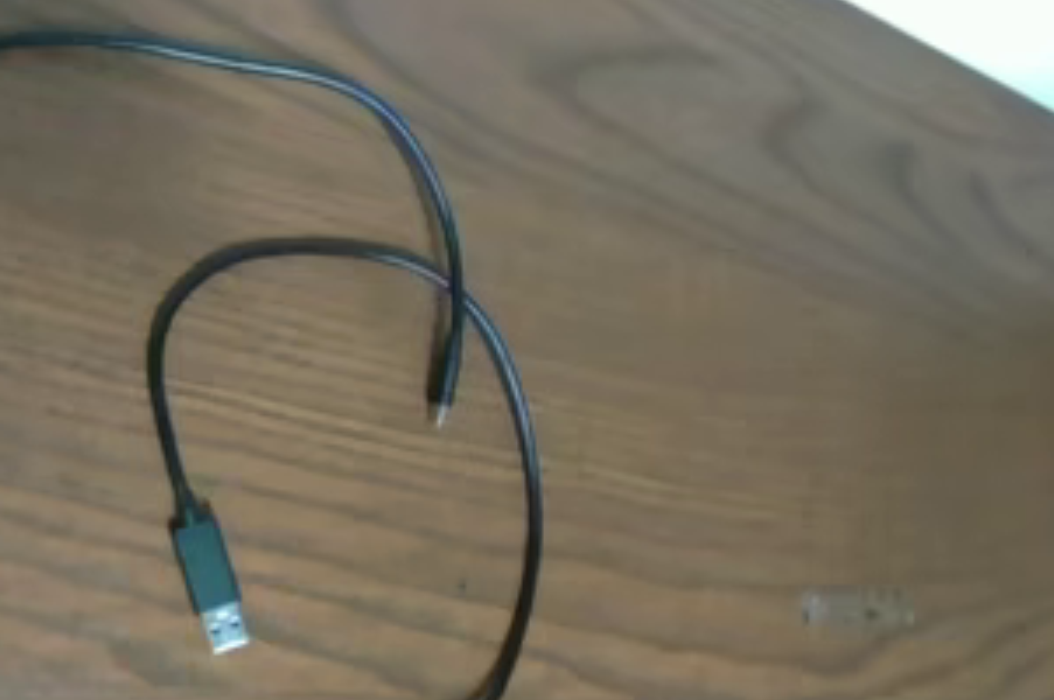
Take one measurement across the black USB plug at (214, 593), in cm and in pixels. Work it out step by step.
Actual size ≈ 4.5 cm
Opposite edges: (190, 511), (231, 649)
Size in pixels = √((231 - 190)² + (649 - 511)²) = 144 px
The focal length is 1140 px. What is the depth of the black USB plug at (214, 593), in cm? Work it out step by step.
Distance from the camera = focal length · actual size / size in pixels = 1140 · 4.5 / 144 = 35.6 cm
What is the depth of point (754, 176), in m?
0.522
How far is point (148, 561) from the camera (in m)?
0.346
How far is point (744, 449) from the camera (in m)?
0.493
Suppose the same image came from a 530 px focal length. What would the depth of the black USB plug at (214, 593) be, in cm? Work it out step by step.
Distance from the camera = focal length · actual size / size in pixels = 530 · 4.5 / 144 = 16.6 cm
